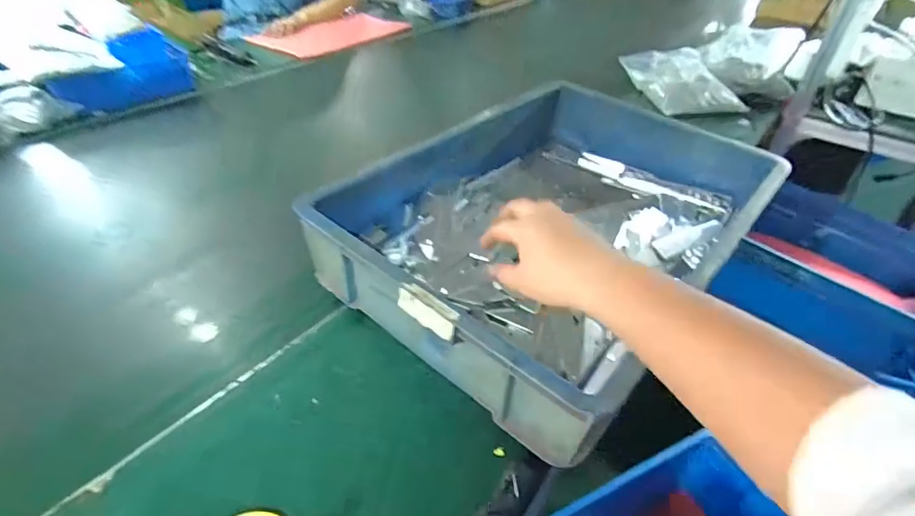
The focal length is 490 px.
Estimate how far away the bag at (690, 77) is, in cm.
125.0
